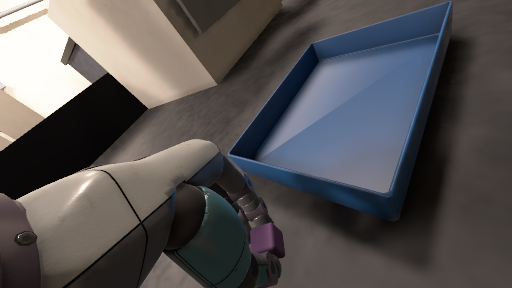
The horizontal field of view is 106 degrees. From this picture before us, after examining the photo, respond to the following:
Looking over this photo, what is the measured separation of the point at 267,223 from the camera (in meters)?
0.195

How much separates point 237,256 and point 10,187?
158.2 cm

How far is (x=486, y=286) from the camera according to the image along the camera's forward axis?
16.2 cm

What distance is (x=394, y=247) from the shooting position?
20.9cm

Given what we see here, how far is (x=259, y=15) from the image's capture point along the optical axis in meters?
1.228

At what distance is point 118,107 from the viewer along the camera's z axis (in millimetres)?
1395

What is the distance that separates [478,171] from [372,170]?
10.0 centimetres

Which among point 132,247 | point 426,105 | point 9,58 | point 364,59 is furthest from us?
point 9,58

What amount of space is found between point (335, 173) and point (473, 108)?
19.5 cm

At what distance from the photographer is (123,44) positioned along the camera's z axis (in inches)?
40.43

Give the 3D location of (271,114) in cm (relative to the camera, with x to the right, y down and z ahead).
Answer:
(3.6, -6.9, 45.9)

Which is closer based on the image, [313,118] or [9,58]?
[313,118]

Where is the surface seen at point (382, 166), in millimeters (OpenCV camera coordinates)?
(173, 31, 268)

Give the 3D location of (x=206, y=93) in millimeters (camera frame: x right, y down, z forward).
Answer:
(-246, -251, 973)

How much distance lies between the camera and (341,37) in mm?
483

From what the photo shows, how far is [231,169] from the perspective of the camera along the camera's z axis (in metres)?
0.173

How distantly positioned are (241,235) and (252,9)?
1.373 meters

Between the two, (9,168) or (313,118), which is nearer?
(313,118)

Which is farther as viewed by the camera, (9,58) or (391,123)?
(9,58)

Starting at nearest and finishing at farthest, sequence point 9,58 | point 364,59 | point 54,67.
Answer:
point 364,59
point 9,58
point 54,67

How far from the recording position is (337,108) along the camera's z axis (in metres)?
0.392

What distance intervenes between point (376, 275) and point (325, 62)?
0.500 meters

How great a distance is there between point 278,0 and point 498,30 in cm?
138.3
